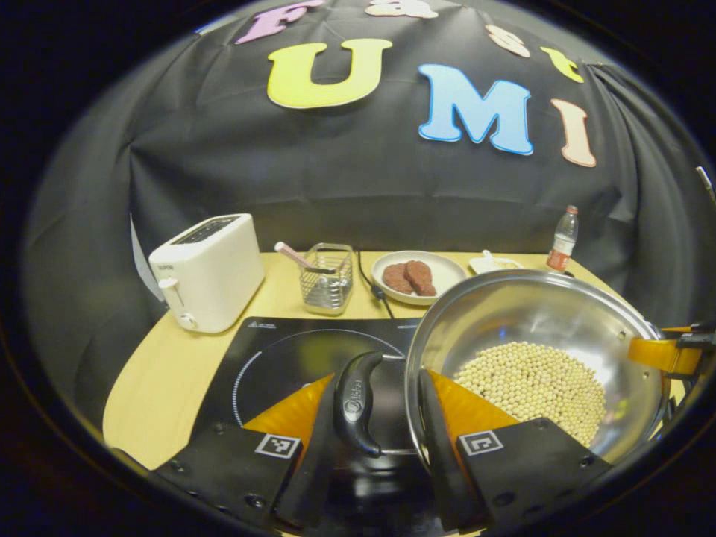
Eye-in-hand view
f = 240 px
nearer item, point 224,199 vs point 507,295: point 507,295
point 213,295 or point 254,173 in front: point 213,295
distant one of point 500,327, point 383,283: point 383,283
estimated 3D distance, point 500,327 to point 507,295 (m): 0.04
